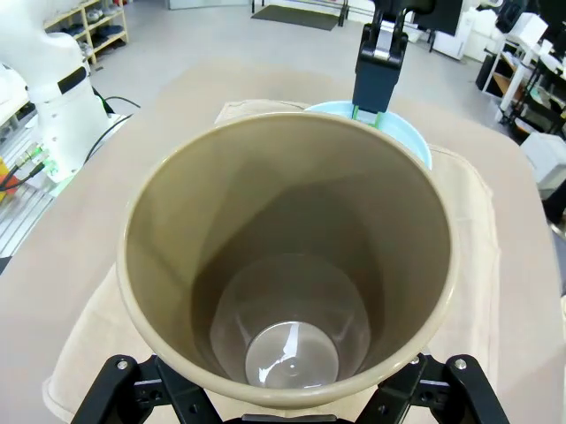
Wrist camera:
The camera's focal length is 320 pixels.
Is the camera more than 1 m away from the surface at column 531, row 113? Write 1 for yes and 0 for no.
1

Which is farther away in this picture, the surface at column 490, row 206 or the surface at column 148, row 55?
the surface at column 148, row 55

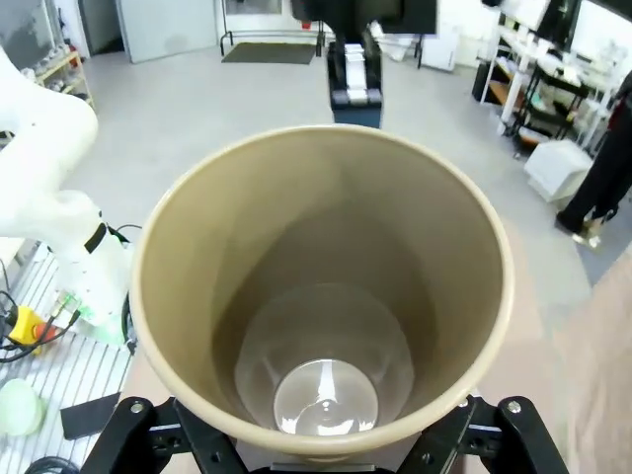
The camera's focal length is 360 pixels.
Is the camera more than 1 m away from the surface at column 159, row 156? Write 1 for yes and 0 for no.
1

Which is farther away in this picture, the surface at column 493, row 185 or the surface at column 21, row 174?
the surface at column 493, row 185

